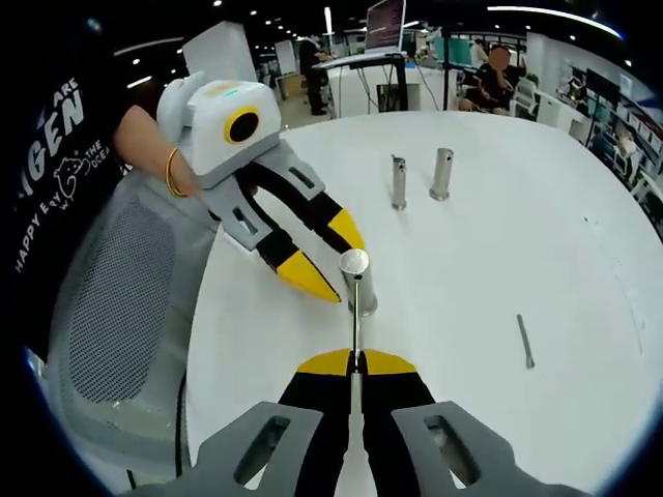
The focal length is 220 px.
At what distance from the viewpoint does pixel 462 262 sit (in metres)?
0.194

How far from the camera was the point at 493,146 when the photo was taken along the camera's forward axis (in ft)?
1.110

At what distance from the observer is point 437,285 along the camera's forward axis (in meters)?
0.184

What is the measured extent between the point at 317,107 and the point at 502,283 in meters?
3.780

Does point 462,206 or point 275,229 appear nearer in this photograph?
point 275,229

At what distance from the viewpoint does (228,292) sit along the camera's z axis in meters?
0.212

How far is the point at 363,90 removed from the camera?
60.12 inches

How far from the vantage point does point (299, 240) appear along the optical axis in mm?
242

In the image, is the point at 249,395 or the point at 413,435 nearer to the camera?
the point at 413,435

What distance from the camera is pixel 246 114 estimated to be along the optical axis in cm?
10.2

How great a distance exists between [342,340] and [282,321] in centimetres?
5.7

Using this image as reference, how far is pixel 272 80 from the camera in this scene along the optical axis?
3463 mm

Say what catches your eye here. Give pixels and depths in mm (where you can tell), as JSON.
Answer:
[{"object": "pin", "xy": [356, 271], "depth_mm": 129}, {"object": "cotter", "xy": [355, 326]}]

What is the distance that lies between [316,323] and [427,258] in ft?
0.394

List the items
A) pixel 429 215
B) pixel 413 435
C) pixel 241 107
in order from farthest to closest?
pixel 429 215
pixel 241 107
pixel 413 435

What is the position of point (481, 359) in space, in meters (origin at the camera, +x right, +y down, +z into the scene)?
(0.108, 0.085, 0.135)

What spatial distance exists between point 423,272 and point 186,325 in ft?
1.050

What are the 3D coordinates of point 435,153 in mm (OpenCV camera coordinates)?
(155, -171, 328)
